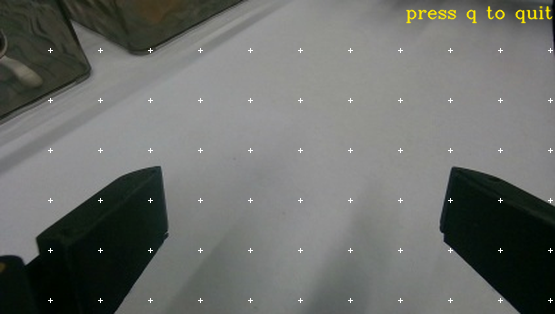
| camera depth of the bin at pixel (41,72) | 6.0 inches |
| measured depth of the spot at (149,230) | 2.9 inches |
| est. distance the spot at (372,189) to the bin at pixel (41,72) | 7.5 inches |
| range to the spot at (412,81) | 8.4 inches |
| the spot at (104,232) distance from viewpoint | 2.2 inches |
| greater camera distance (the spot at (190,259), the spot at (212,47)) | the spot at (212,47) |
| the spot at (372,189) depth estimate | 5.9 inches |
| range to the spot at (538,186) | 6.4 inches |
